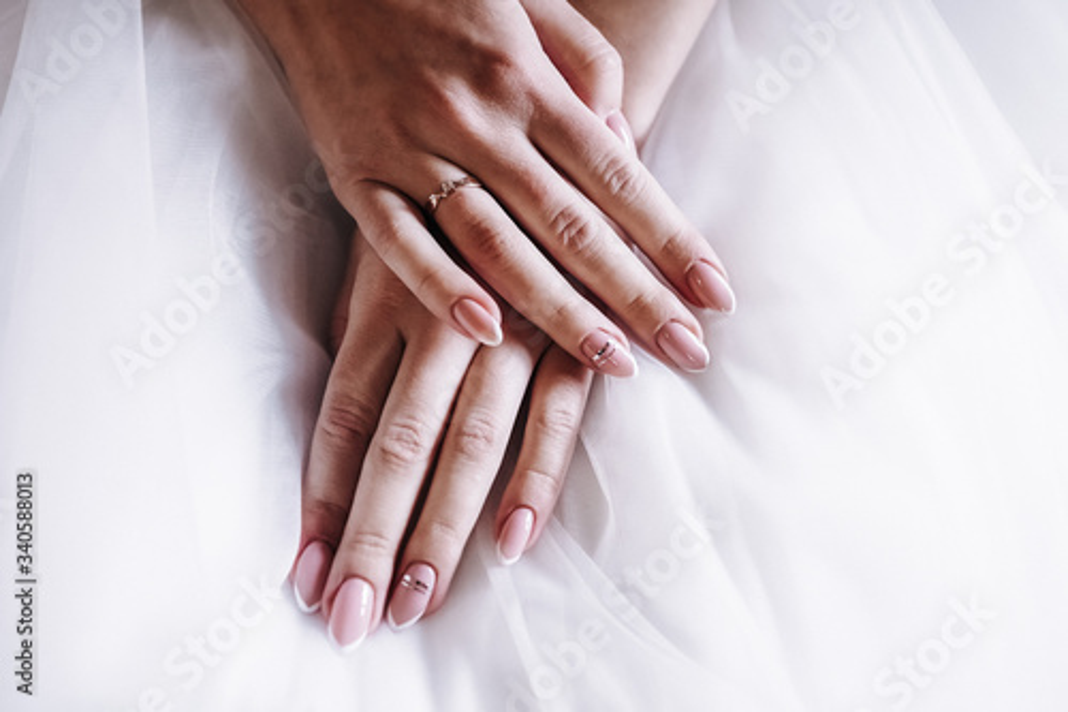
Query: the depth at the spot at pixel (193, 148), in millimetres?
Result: Looks like 364mm.
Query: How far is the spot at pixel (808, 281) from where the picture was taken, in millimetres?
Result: The camera is 344mm from the spot at pixel (808, 281).
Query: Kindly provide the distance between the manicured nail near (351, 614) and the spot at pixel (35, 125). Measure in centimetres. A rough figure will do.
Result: About 13cm, straight-line.
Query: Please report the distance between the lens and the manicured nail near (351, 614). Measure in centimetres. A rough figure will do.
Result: 32cm.
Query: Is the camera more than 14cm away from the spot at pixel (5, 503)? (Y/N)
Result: Y
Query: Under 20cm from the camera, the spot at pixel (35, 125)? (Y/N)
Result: N
